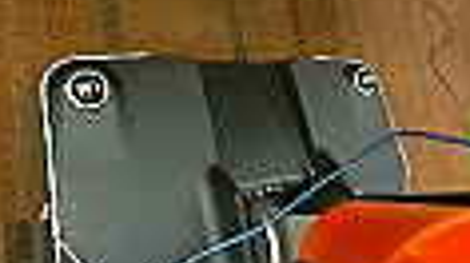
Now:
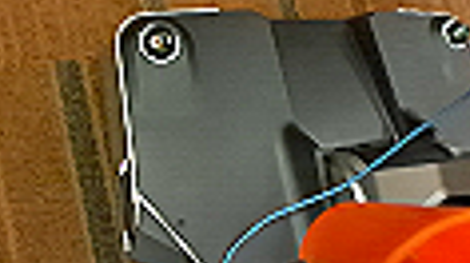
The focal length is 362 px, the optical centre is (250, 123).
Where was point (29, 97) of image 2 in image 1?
out of view
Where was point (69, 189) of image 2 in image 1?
out of view
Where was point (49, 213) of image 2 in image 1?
out of view
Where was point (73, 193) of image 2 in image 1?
out of view
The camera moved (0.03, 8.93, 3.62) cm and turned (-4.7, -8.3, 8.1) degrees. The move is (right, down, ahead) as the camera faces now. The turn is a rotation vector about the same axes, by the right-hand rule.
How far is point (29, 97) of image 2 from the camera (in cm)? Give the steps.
In image 1: out of view, so can't triangulate
Estimated depth ≈ 67.7 cm
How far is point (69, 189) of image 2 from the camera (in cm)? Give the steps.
In image 1: out of view, so can't triangulate
Estimated depth ≈ 66.8 cm
